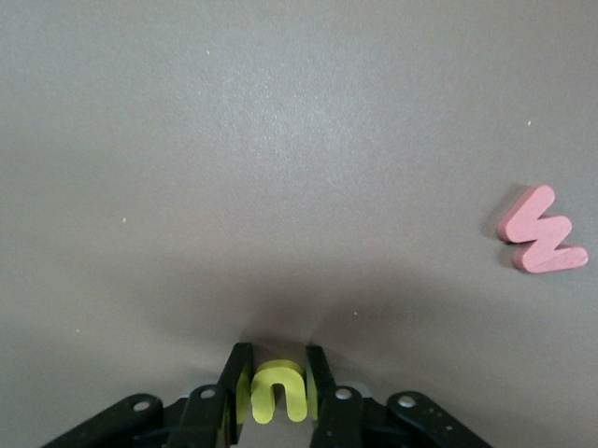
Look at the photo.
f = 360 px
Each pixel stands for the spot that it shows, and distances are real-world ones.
### How distant is point (576, 315) from point (53, 155)? Reply in plain English.
A straight line from point (53, 155) to point (576, 315) would be 23.3 centimetres long.

### Guess how far point (576, 315) is from the lens. Reply in plain English.
From where the picture was taken, point (576, 315) is about 14.9 centimetres away.

### Tell me how far it is between point (563, 305) and point (231, 185). Reply in plain English.
The estimated distance from point (231, 185) to point (563, 305) is 14.7 centimetres.

### From this vantage point, how far off is point (479, 47)? Reply in plain English.
The depth of point (479, 47) is 14.5 centimetres.

### From this vantage point, how far off is point (231, 185)? Reply in plain English.
In camera coordinates, point (231, 185) has a depth of 15.4 centimetres.

### What is the depth value of point (563, 305)? Reply in plain English.
From the lens, point (563, 305) is about 14.9 centimetres away.

